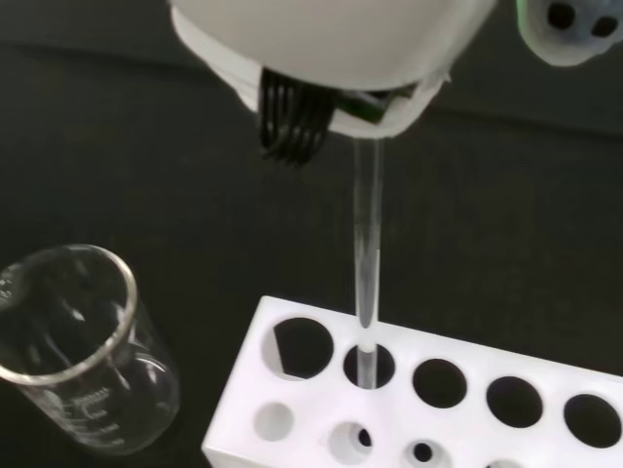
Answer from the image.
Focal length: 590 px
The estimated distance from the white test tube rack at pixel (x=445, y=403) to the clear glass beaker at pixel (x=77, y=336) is 19.0cm.
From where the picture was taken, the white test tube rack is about 31.6cm away.
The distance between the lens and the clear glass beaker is 29.3cm.
